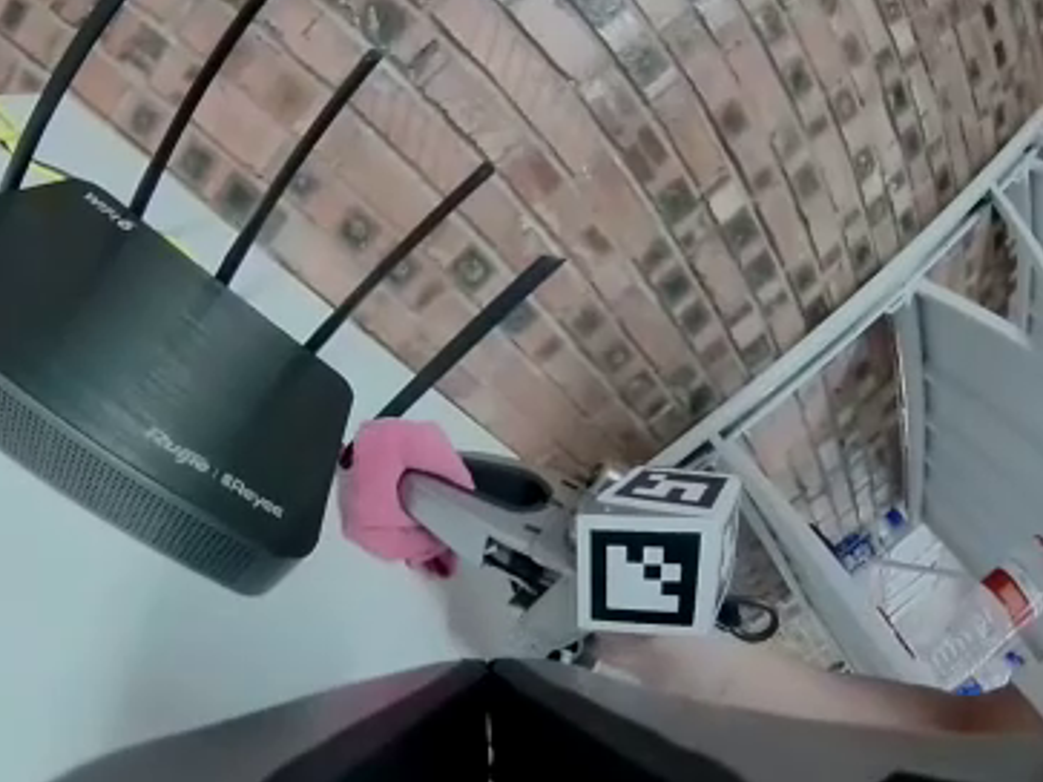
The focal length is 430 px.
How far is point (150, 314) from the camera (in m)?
0.196
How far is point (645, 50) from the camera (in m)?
0.377
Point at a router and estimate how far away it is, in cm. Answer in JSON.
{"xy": [107, 383], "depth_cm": 15.2}
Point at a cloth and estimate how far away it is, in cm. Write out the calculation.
Location: (386, 495)
Edges: (384, 560), (420, 421)
Apparent span = sqrt((420 - 384)^2 + (560 - 421)^2) = 144 px
Real span: about 10.0 cm
Distance from the camera = focal length * real span / apparent span = 430 * 10.0 / 144 = 29.9 cm
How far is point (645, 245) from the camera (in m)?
0.512
